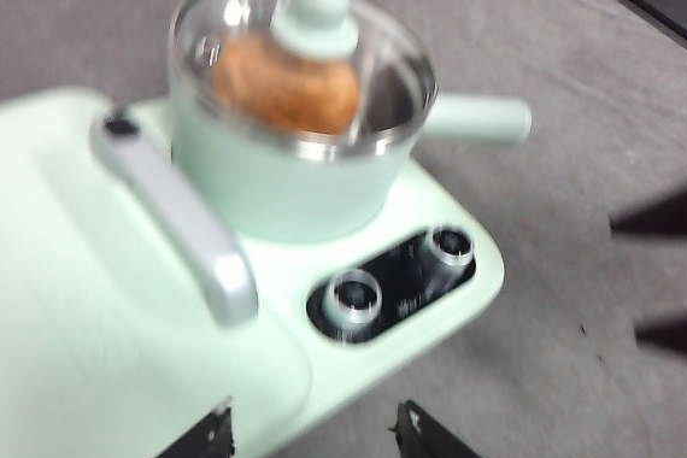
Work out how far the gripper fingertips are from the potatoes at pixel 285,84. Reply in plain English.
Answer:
The gap from the gripper tips to the potatoes at pixel 285,84 is around 25.6 centimeters.
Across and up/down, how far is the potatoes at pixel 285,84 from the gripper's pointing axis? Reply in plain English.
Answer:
Aligning the claw with the potatoes at pixel 285,84 in the gripper's own frame takes 2.0 centimeters left and 7.1 centimeters up.
